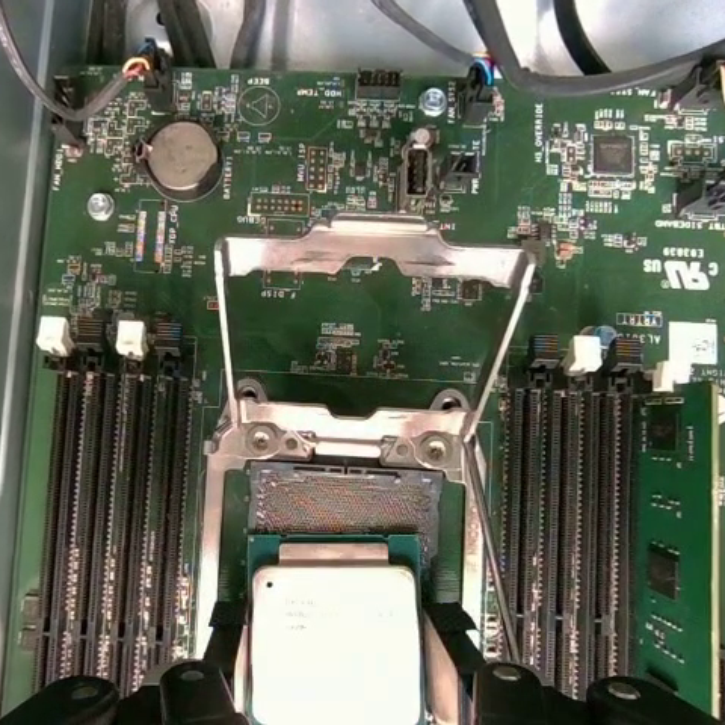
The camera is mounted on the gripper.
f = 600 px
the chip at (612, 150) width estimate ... 1.2 centimeters
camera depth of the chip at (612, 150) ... 16.9 centimeters
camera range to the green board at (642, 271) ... 16.6 centimeters
